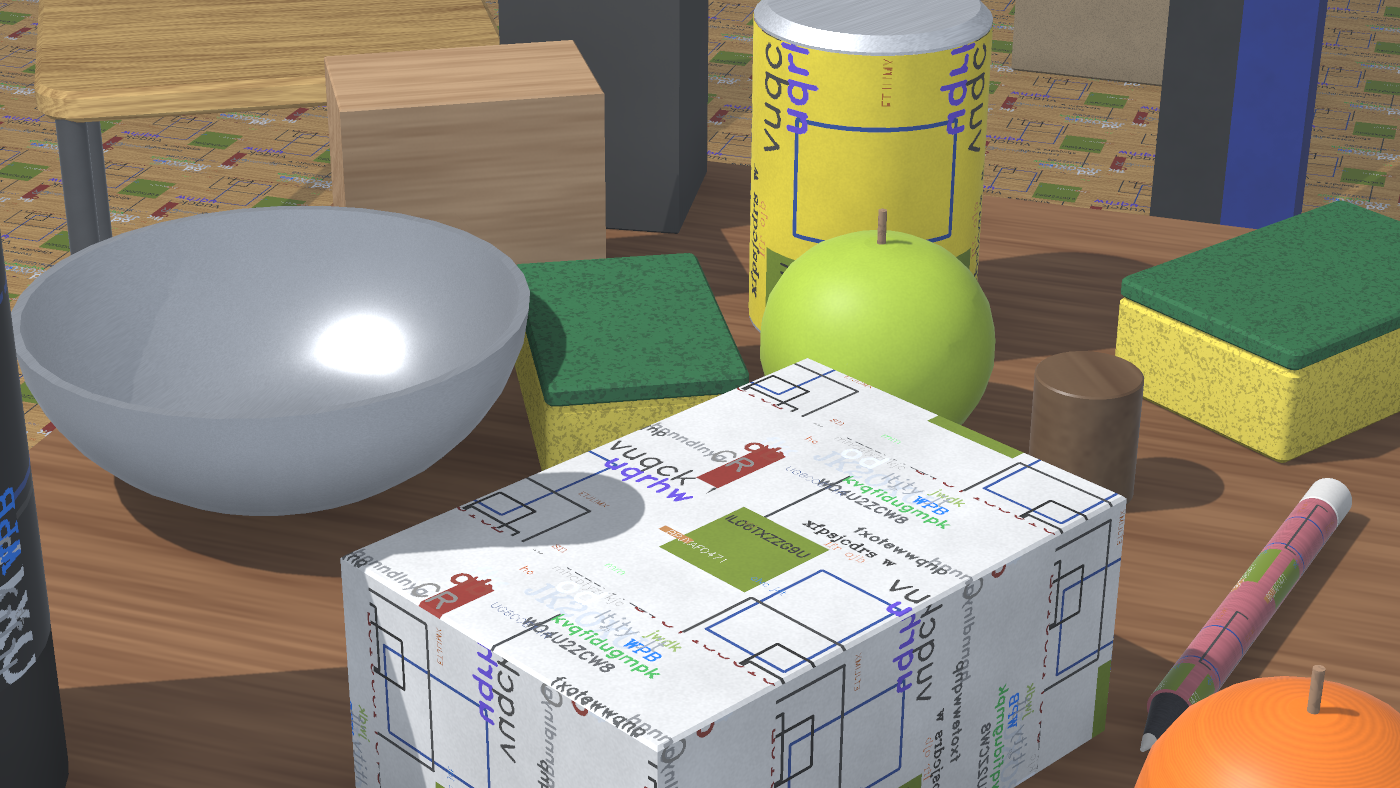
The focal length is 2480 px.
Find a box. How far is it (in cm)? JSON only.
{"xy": [744, 609], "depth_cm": 52.8}
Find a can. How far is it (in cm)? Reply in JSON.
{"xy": [865, 126], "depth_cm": 74.5}
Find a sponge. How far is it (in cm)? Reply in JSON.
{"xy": [1274, 330], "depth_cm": 72.5}
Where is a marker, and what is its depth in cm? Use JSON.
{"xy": [1248, 607], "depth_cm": 63.4}
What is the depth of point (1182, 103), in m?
3.004
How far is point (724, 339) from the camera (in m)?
0.720
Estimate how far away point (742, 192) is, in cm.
91.8
